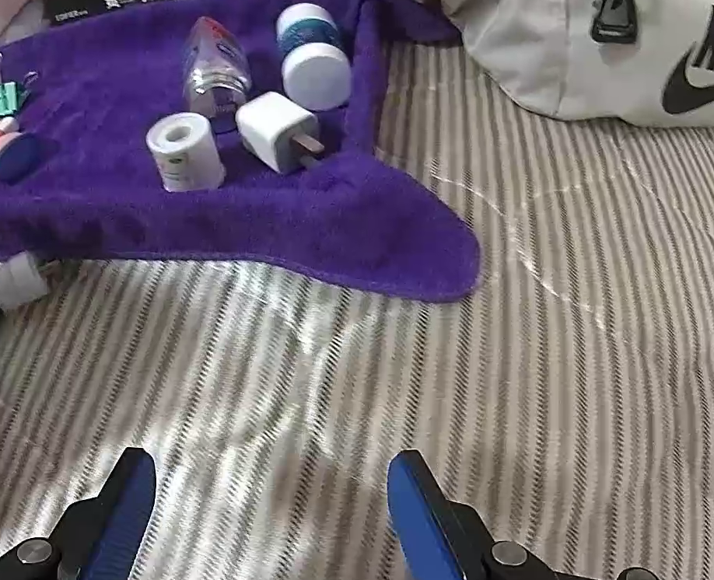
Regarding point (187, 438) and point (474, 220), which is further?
point (474, 220)

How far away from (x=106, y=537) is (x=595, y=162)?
26.9cm

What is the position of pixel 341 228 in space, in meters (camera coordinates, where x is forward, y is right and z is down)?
(0.167, -0.005, -0.022)

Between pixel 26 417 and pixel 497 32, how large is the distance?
0.30 meters

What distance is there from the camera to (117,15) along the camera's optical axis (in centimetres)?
28.5

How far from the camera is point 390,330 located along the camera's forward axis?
7.05 inches

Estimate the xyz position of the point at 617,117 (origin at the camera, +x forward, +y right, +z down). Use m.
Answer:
(0.235, 0.154, -0.101)

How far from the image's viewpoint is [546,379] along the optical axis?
0.17 m

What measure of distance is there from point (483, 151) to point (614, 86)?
0.09 m

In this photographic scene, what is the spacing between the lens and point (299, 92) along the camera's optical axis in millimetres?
233

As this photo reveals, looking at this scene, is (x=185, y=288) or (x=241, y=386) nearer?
(x=241, y=386)

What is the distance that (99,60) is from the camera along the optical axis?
0.30 metres

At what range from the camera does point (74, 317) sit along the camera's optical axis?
0.18 metres

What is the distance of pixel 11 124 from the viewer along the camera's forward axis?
0.834ft

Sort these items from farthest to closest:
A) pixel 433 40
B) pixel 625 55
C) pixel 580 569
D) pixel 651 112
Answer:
pixel 433 40 → pixel 651 112 → pixel 625 55 → pixel 580 569

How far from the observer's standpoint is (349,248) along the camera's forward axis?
0.567 feet

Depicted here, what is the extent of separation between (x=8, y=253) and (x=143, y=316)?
0.09 m

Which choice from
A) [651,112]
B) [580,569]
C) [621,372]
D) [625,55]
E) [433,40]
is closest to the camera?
[580,569]

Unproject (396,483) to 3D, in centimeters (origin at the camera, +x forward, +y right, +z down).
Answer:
(10.7, 1.1, 4.6)

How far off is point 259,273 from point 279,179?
5.1 cm

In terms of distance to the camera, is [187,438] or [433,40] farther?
[433,40]

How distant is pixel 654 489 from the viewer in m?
0.14

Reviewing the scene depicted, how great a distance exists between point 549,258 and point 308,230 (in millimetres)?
106
